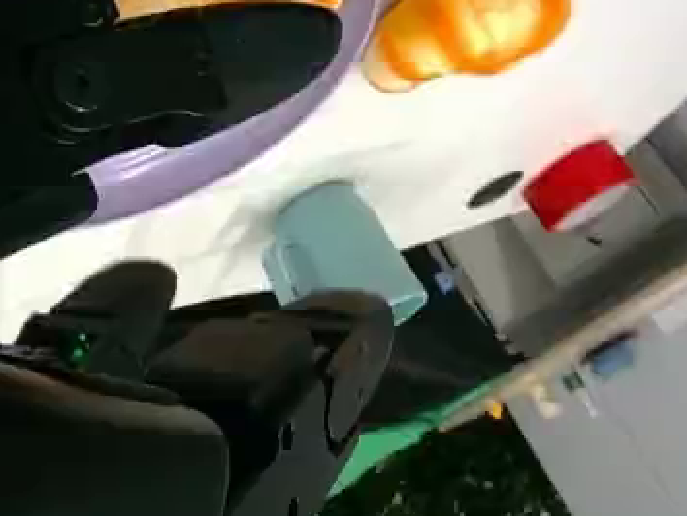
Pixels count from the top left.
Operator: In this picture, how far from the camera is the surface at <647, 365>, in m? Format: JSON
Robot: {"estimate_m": 2.176}
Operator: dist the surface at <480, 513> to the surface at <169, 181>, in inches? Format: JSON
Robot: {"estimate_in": 141.9}
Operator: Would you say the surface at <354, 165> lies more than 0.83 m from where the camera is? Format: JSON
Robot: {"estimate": false}
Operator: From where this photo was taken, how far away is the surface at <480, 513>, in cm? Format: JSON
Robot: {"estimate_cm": 367.6}
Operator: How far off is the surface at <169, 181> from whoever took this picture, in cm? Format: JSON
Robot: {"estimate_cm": 36.8}
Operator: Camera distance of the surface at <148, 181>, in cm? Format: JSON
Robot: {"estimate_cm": 36.4}
